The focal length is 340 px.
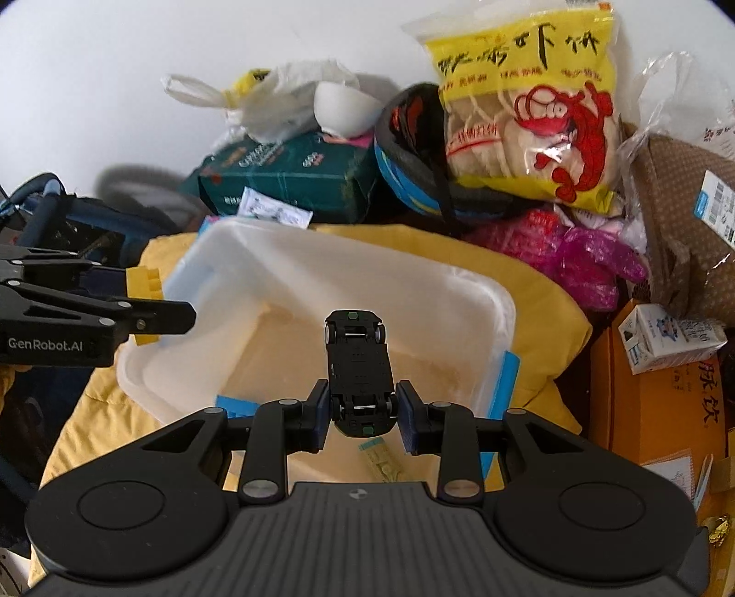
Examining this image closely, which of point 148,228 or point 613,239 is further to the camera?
point 148,228

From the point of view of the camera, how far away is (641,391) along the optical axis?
209mm

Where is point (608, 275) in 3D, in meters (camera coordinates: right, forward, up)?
(0.257, 0.298, 0.036)

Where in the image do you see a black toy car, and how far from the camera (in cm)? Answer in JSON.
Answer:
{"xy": [359, 363], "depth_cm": 14.1}

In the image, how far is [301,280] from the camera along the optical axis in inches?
12.54

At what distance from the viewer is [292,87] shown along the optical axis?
1.229 ft

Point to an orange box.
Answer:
(657, 400)

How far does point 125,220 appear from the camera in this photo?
1.982ft

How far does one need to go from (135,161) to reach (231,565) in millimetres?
1029

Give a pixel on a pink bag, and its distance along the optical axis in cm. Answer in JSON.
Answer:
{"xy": [588, 262], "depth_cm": 31.3}

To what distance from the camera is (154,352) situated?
0.809ft

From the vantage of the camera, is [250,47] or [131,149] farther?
[131,149]

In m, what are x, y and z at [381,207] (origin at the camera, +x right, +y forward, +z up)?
(0.020, 0.446, 0.136)

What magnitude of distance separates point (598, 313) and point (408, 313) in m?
0.216

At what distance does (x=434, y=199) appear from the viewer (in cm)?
36.9

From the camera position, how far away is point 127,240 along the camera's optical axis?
66.7 cm

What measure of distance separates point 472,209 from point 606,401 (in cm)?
25.4

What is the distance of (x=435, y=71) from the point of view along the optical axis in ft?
1.293

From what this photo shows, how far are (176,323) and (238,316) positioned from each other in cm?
18.8

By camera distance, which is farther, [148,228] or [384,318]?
[148,228]
